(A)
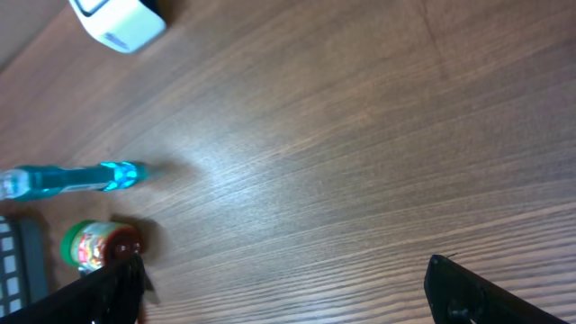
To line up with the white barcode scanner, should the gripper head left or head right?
left
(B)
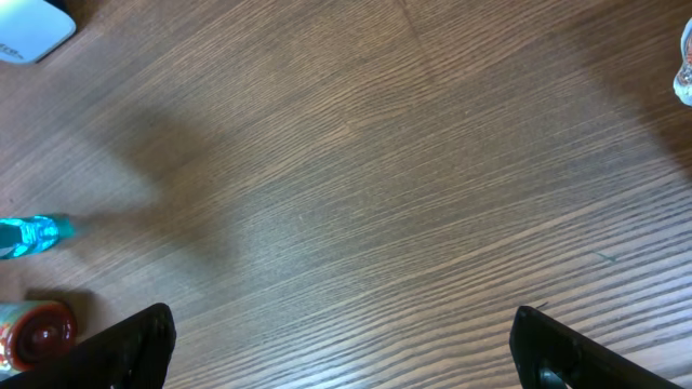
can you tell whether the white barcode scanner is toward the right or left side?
left
